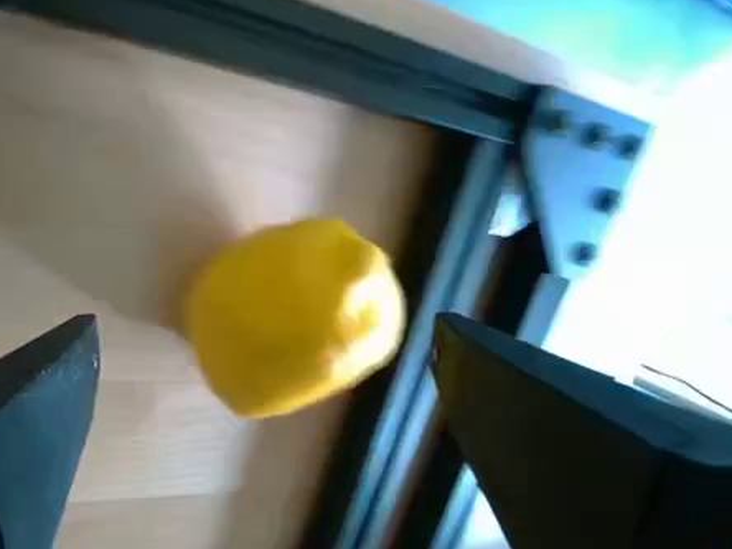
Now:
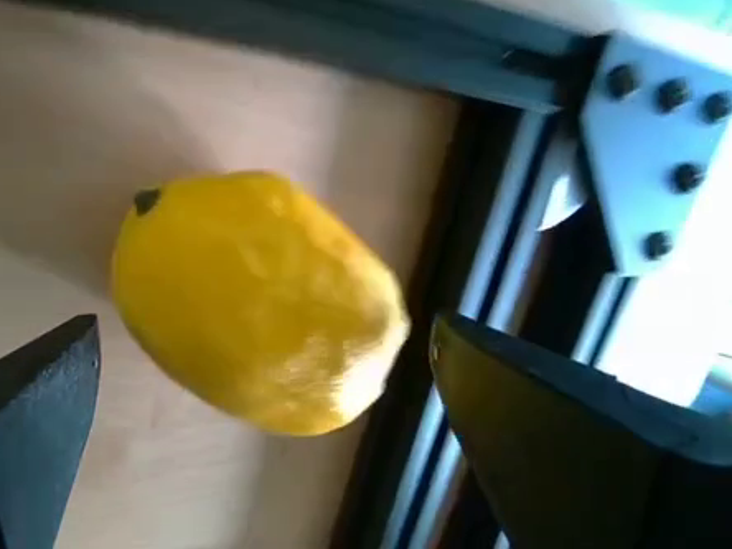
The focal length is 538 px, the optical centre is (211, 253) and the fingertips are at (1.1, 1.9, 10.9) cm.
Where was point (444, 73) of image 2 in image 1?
[421, 108]
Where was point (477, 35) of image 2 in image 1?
[446, 80]
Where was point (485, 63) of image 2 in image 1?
[452, 102]
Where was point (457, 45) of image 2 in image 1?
[432, 87]
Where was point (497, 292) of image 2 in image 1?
[459, 286]
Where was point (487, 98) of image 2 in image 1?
[452, 127]
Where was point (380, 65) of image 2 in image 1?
[375, 100]
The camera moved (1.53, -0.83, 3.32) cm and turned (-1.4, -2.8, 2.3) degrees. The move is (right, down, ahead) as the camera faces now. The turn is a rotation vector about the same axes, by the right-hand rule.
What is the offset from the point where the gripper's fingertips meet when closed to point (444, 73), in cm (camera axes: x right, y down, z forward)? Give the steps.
Match in image 1: (421, 108)
Lens distortion: small
Corrected for the turn = (421, 108) rotated by (1.4, 2.8, -2.3) degrees = (447, 82)
Disparity in y = 82 - 73 = 9 px, too small to triangulate
Depth ≈ 12.0 cm
Right of the camera = (x - centre x) × depth / focal length = (444 - 211) × 12.0 / 538 = 5.2 cm
Down from the camera = (y - centre y) × depth / focal length = (73 - 253) × 12.0 / 538 = -4.0 cm
From the fingertips = (right, down, depth) - fingertips = (5.2, -4.0, 12.0) - (1.1, 1.9, 10.9) = (4.1, -5.9, 1.1) cm
Between the fingers? no
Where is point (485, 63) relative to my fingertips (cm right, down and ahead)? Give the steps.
Match in image 1: (452, 102)
Lens distortion: small, but the shift is too small to rely on once the turn is undone
Depth ≈ 12.4 cm
Right of the camera = (x - centre x) × depth / focal length = (485 - 211) × 12.4 / 538 = 6.3 cm
Down from the camera = (y - centre y) × depth / focal length = (63 - 253) × 12.4 / 538 = -4.4 cm
From the fingertips = (right, down, depth) - fingertips = (6.3, -4.4, 12.4) - (1.1, 1.9, 10.9) = (5.2, -6.3, 1.5) cm
Between the fingers? no
